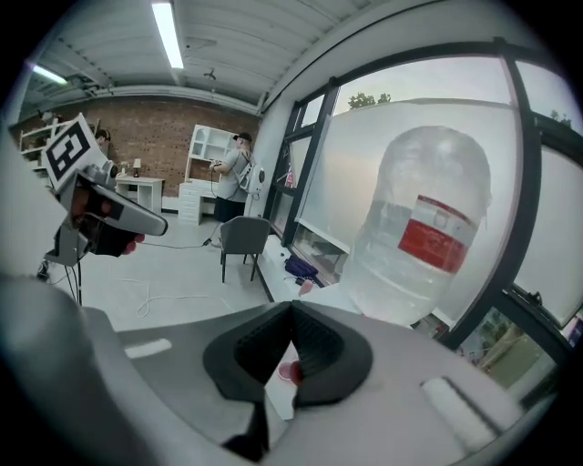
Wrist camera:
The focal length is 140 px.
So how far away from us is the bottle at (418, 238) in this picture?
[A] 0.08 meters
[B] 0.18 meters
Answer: [B] 0.18 meters
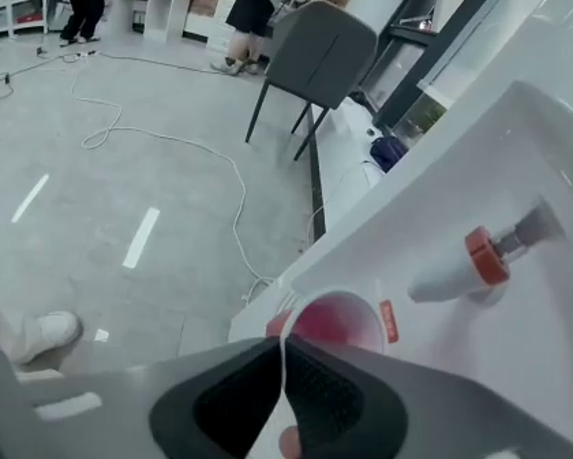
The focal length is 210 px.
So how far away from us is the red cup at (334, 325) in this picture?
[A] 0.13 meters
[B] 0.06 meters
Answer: [A] 0.13 meters
